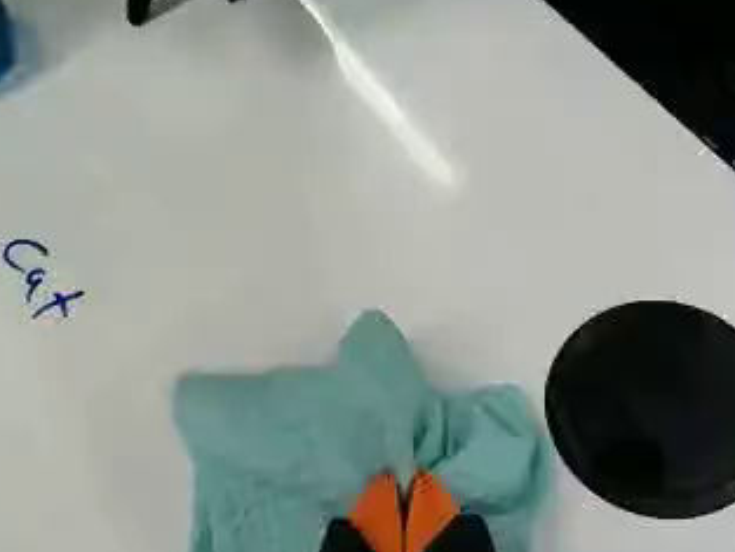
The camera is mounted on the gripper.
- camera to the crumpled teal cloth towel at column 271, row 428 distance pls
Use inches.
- Approx. 7.7 inches.
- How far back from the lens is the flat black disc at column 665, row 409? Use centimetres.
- Approx. 20.8 centimetres.
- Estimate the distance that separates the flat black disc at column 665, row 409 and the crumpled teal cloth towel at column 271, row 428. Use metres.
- Approx. 0.152 metres.
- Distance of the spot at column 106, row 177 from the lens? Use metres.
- Approx. 0.317 metres.
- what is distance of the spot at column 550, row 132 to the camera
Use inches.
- Approx. 11.0 inches.
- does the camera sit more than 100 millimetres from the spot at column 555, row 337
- Yes.
